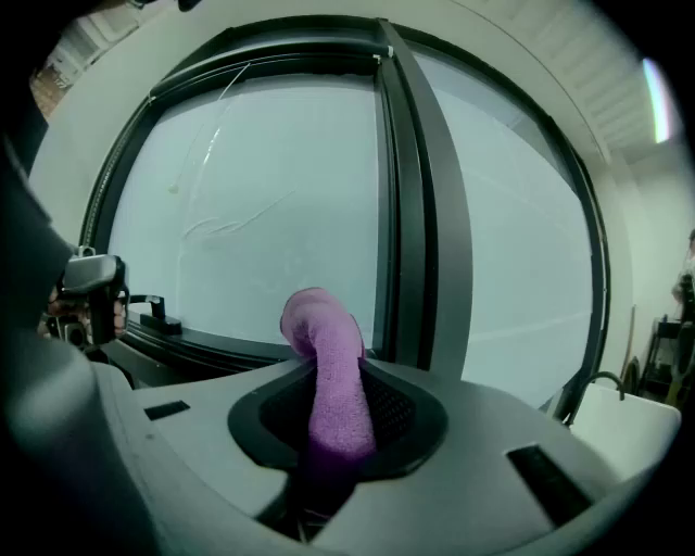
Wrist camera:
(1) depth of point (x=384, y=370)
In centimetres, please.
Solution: 7.9 centimetres from the camera.
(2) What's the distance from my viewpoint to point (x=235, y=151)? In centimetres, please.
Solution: The depth is 25.9 centimetres.
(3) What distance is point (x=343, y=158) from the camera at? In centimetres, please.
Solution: Its depth is about 26.8 centimetres.
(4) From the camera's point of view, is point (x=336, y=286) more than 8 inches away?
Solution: yes
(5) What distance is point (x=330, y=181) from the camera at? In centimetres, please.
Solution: About 26.4 centimetres.
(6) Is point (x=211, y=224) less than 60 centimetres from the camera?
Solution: yes
